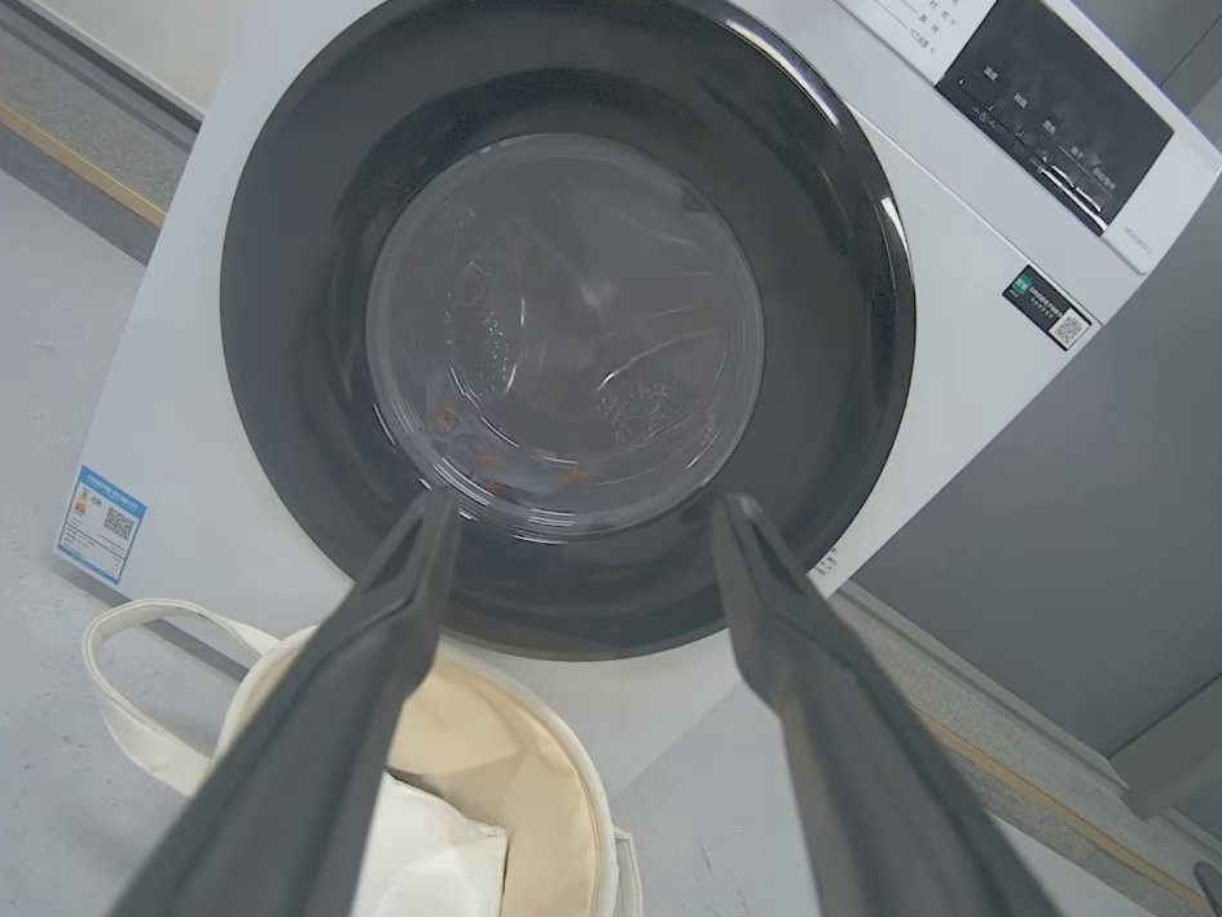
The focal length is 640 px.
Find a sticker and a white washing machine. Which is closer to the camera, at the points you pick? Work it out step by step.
Sticker: pixel (106, 513), depth ~ 58.5 cm
White washing machine: pixel (624, 250), depth ~ 46.7 cm
Depths: 46.7 < 58.5
Closer: white washing machine
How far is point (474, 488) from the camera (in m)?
0.541
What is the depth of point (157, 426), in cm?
54.1
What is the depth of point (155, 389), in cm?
52.7
